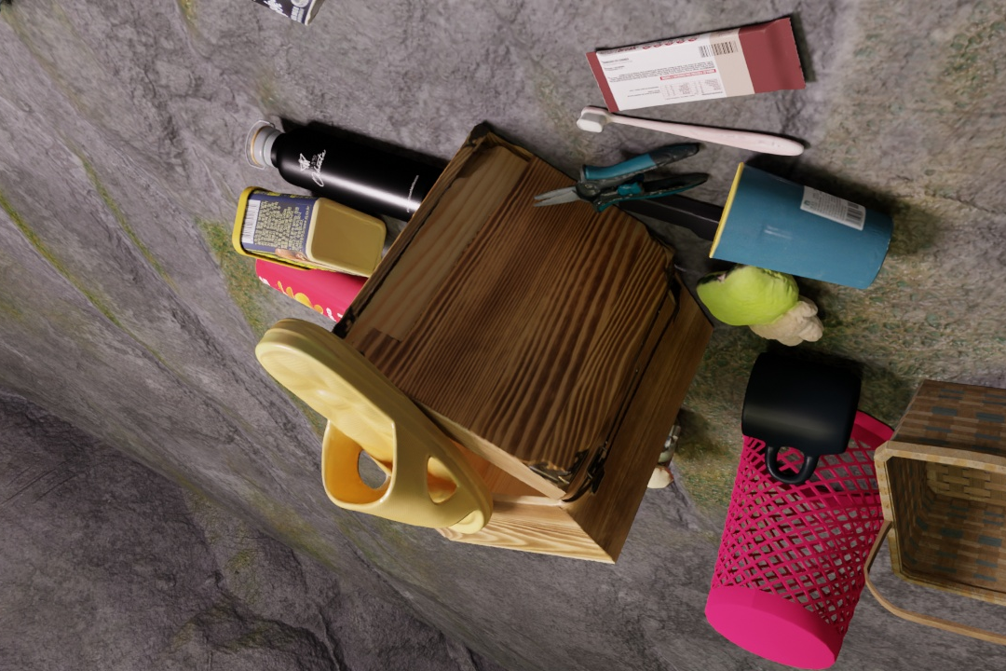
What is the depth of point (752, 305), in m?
0.75
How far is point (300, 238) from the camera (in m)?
0.91
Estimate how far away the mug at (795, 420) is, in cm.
82.7
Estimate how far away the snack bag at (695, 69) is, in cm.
62.7
